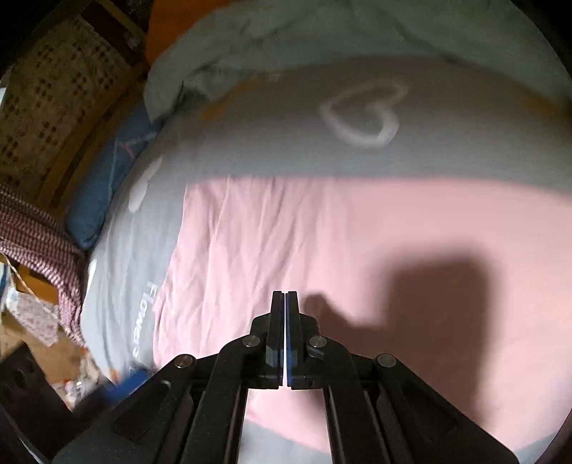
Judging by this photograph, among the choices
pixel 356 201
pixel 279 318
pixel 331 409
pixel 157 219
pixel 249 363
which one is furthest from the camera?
pixel 157 219

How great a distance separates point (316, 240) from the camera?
0.154m

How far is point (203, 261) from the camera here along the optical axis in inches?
7.21

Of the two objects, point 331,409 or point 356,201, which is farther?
point 356,201

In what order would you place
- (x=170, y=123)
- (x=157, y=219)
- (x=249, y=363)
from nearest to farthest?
(x=249, y=363), (x=157, y=219), (x=170, y=123)

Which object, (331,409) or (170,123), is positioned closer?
(331,409)

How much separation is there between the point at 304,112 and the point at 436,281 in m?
0.234

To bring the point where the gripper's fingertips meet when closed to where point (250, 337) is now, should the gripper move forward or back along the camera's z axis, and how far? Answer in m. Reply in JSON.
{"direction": "back", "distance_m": 0.047}

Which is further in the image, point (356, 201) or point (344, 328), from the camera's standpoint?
point (356, 201)

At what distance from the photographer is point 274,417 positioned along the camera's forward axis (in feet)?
0.382

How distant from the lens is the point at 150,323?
0.200m

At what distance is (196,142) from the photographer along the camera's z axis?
1.038ft

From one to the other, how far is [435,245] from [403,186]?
5.2cm

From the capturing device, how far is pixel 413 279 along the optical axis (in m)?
0.116

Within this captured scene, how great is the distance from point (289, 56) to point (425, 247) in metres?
0.407

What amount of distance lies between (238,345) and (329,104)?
26.6 cm

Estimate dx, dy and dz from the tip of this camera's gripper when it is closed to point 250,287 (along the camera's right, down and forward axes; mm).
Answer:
(-26, -2, 32)

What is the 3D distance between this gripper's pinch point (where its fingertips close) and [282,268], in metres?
0.034

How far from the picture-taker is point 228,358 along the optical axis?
68 mm

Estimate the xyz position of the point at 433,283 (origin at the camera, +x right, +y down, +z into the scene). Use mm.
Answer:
(90, 26, 109)

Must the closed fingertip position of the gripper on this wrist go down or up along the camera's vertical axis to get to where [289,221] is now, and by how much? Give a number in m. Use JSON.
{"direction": "up", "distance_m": 0.052}

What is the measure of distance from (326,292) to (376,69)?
310 millimetres

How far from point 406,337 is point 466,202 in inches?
3.97

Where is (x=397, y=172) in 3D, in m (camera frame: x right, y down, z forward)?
(0.089, -0.054, 0.151)

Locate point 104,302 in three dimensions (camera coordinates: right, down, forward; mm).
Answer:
(-293, 100, 258)

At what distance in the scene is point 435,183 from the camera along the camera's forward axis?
131mm

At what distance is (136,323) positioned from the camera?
210mm
